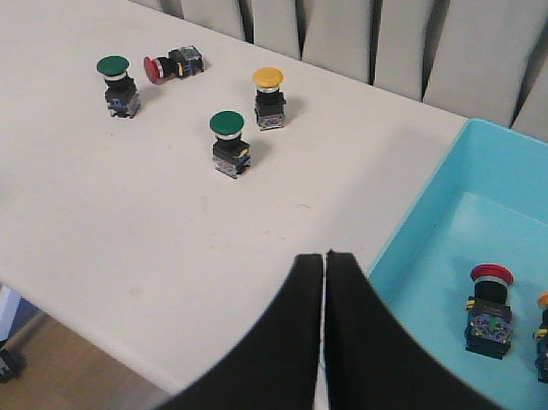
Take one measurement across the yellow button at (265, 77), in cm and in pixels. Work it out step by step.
Actual size: about 3.7 cm
Endpoints: (253, 77), (282, 77)
Size in the image = 282 - 253 = 29 px
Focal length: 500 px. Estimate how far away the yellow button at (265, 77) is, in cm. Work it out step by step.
Distance from the camera = focal length * actual size / size in the image = 500 * 3.7 / 29 = 63.8 cm
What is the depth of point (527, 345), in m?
0.467
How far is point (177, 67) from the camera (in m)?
0.727
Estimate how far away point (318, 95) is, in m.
0.724
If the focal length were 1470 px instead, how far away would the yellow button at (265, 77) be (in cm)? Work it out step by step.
Distance from the camera = focal length * actual size / size in the image = 1470 * 3.7 / 29 = 187.6 cm
